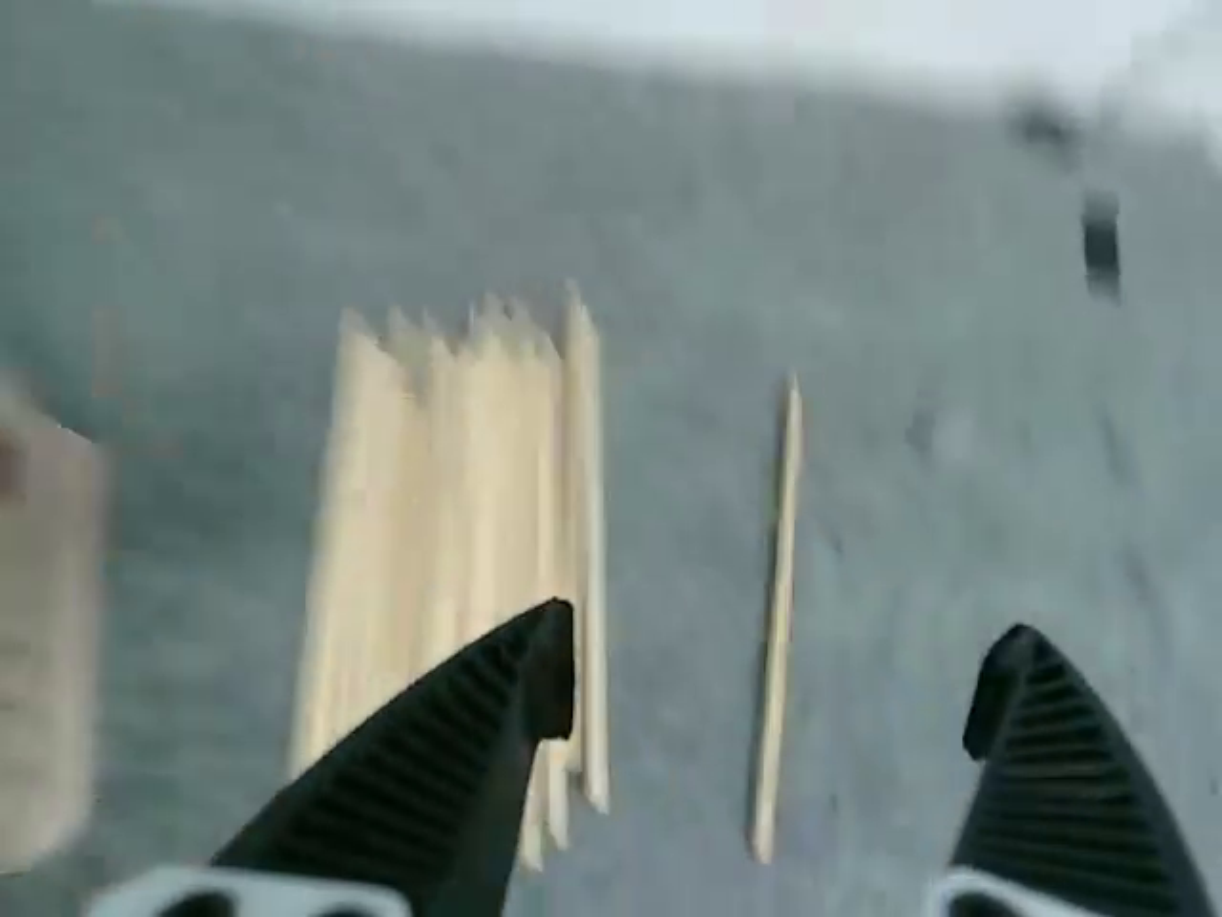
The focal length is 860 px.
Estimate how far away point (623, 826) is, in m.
0.295
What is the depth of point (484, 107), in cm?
39.0
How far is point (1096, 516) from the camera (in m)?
0.380
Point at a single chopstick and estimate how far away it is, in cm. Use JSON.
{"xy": [785, 522], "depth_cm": 34.7}
